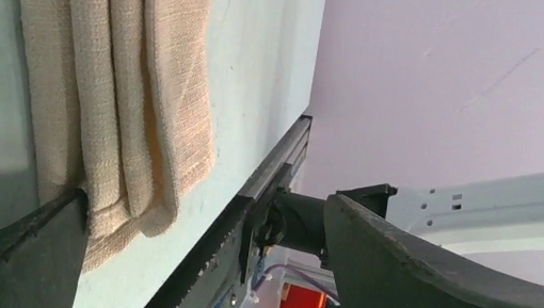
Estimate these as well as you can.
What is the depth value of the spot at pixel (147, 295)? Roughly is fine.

9 inches

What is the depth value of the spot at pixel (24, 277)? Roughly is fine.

4 inches

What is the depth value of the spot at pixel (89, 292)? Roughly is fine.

7 inches

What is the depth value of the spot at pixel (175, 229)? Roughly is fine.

10 inches

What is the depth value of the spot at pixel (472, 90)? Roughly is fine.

29 inches

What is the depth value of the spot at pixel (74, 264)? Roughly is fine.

5 inches

